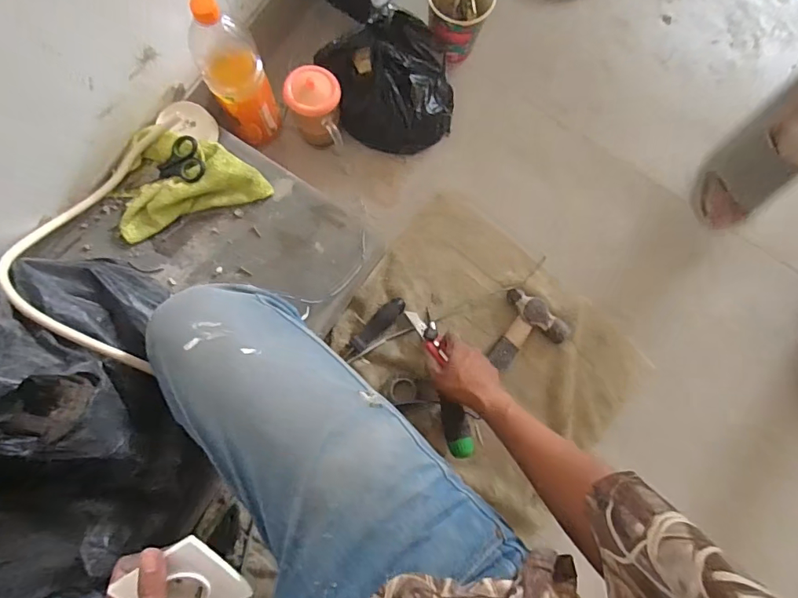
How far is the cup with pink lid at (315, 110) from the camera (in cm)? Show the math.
Edge pixels: (312, 64), (313, 146)
Actual size ≈ 12.3 cm
Apparent size = √((313 − 312)² + (146 − 64)²) = 82 px
Focal length ≈ 470 px
Depth = focal length × actual size ÷ apparent size = 470 × 12.3 ÷ 82 = 70.5 cm
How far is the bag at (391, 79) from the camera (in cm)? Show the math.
Edge pixels: (370, 10), (432, 146)
Actual size ≈ 23.2 cm
Apparent size = √((432 − 370)² + (146 − 10)²) = 149 px
Depth = focal length × actual size ÷ apparent size = 470 × 23.2 ÷ 149 = 73.2 cm
